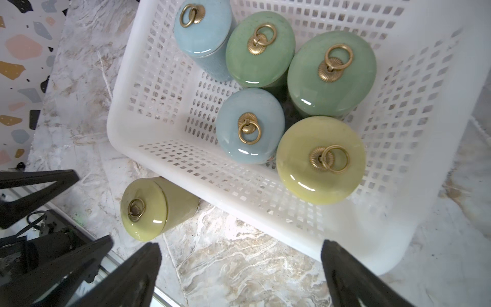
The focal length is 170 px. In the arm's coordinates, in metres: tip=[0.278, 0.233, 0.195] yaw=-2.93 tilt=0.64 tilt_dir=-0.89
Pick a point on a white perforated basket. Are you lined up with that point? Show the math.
White perforated basket: pixel (428, 40)
Spot straight below the gripper: (267, 216)
Gap right in the image ≈ 0.152 m
Gap up in the image ≈ 0.160 m
Image right, in the arm's axes = (cos(yaw), sin(yaw)) = (cos(-2.93), sin(-2.93)) = (-0.978, -0.210)
Image up, in the arm's axes = (-sin(yaw), cos(yaw)) = (0.210, -0.978)
Move = gap right * image right + gap up * image up = 0.152 * (-0.978, -0.210) + 0.160 * (0.210, -0.978) = (-0.115, -0.188) m
Target = tip + move = (0.278, 0.233) + (-0.115, -0.188) = (0.163, 0.045) m
Length of the move = sqrt((-0.115)^2 + (-0.188)^2) = 0.220 m
Lined up (within 0.02 m)? 0.220 >= 0.02, so no
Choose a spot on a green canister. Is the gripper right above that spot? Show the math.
Green canister: pixel (259, 52)
Spot straight below the gripper: (267, 216)
Gap right in the image ≈ -0.007 m
Gap up in the image ≈ 0.156 m
Image right, in the arm's axes = (cos(yaw), sin(yaw)) = (cos(-2.93), sin(-2.93)) = (-0.978, -0.210)
Image up, in the arm's axes = (-sin(yaw), cos(yaw)) = (0.210, -0.978)
Move = gap right * image right + gap up * image up = -0.007 * (-0.978, -0.210) + 0.156 * (0.210, -0.978) = (0.040, -0.151) m
Target = tip + move = (0.278, 0.233) + (0.040, -0.151) = (0.318, 0.082) m
Length of the move = sqrt(0.040^2 + (-0.151)^2) = 0.156 m
Lined up (within 0.02 m)? 0.156 >= 0.02, so no
